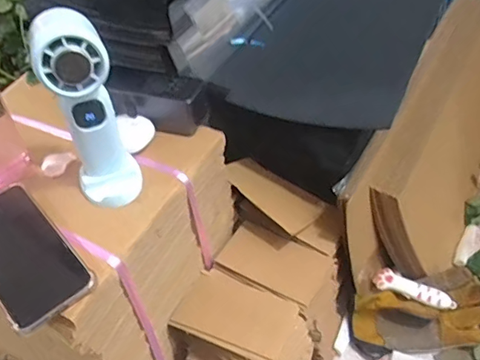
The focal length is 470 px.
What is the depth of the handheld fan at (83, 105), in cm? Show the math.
Endpoints: (48, 8), (128, 203)
Actual size ≈ 20.0 cm
Size in pixels = √((128 - 48)² + (203 - 8)²) = 211 px
Depth = focal length · actual size / size in pixels = 470 · 20.0 / 211 = 44.5 cm
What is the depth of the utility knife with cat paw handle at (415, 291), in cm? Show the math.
Endpoints: (374, 276), (457, 304)
Actual size ≈ 13.3 cm
Size in pixels = √((457 - 374)² + (304 - 276)²) = 88 px
Depth = focal length · actual size / size in pixels = 470 · 13.3 / 88 = 71.0 cm
